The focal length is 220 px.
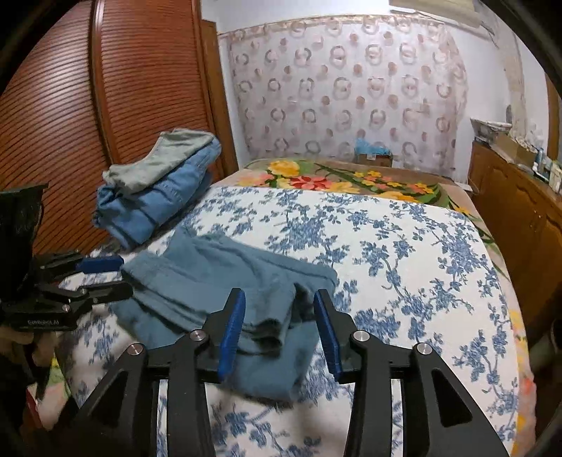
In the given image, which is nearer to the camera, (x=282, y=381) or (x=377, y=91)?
(x=282, y=381)

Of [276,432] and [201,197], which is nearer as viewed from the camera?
[276,432]

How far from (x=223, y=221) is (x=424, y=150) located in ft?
6.242

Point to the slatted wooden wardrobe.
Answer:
(70,105)

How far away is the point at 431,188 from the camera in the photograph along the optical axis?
3.207 ft

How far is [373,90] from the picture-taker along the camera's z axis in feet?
4.623

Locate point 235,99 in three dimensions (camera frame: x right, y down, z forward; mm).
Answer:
(-406, -1465, 1916)

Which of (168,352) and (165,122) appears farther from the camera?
(165,122)

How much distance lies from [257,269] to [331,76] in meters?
1.971

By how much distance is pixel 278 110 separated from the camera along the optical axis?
72.72 inches

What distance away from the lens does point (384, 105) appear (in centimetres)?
145.3

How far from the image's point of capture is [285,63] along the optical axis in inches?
60.43

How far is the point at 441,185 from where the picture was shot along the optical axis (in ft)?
3.327

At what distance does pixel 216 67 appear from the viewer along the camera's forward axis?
1600mm

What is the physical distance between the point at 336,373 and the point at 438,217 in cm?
35.7

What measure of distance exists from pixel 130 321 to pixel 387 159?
1.853 metres

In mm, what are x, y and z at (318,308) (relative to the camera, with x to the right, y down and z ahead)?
(21, 32, 106)

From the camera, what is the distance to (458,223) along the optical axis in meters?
0.282
